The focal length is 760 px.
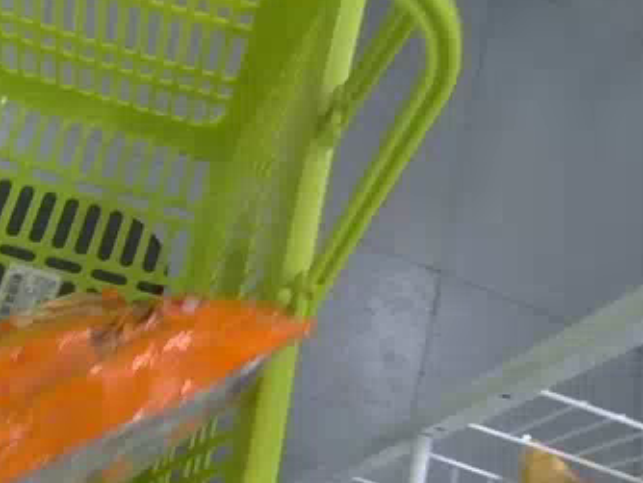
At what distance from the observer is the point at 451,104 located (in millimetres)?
1531

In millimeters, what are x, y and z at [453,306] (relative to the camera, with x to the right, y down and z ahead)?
(223, 113, 1314)

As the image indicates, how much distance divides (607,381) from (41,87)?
1.19 m

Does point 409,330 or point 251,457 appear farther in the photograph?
point 409,330

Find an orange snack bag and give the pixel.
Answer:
(122,381)

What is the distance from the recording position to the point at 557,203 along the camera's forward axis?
1.49 meters

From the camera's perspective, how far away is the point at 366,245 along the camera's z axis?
132.0 centimetres

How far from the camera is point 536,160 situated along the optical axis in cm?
152.8

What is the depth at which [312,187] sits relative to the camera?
0.986ft

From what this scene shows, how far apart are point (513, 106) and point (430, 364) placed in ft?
2.01

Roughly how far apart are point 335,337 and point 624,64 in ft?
3.26

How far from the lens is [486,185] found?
146.0 centimetres

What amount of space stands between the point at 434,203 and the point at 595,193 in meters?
0.36

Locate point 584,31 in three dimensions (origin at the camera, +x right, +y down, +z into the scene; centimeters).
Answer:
(58.1, -46.7, 175.5)

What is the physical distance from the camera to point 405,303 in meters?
1.29

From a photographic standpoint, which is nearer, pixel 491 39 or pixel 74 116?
pixel 74 116

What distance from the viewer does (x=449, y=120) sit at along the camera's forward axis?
1.51 m
